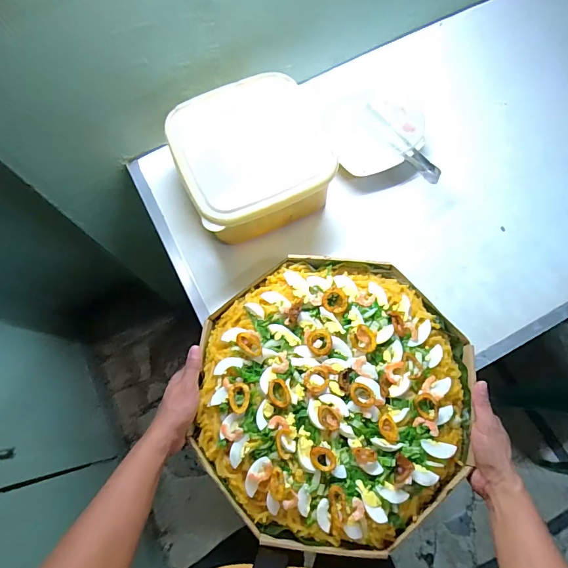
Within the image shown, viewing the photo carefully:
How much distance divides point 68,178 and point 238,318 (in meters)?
0.37

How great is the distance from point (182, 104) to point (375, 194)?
32.9cm

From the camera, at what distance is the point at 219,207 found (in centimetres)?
54.2

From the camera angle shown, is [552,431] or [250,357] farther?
[552,431]

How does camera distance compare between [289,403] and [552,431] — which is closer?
[289,403]

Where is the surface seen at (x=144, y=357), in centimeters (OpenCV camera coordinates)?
(-47.2, 24.8, 129.9)

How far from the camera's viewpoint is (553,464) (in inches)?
44.92

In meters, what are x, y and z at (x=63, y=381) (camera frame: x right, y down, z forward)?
(-0.640, 0.283, 1.113)

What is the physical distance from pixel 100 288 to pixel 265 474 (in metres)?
0.97

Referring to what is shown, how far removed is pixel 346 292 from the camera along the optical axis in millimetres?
533

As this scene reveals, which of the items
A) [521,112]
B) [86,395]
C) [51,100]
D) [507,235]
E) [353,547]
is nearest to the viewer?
[353,547]

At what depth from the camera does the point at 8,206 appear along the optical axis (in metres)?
0.89

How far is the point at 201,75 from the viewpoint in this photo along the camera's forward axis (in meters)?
0.57

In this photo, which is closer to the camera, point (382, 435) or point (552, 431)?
point (382, 435)

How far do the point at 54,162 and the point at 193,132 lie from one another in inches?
8.87

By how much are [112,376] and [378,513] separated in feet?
3.41

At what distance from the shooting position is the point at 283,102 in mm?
645

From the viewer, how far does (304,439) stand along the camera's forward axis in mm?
471

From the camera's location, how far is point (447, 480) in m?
0.48

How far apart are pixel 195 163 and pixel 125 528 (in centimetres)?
44.3

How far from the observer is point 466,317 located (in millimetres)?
562

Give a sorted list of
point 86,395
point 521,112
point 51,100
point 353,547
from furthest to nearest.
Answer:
point 86,395
point 521,112
point 51,100
point 353,547

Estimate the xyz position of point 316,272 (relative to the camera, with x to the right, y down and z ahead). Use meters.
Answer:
(0.047, -0.017, 0.553)
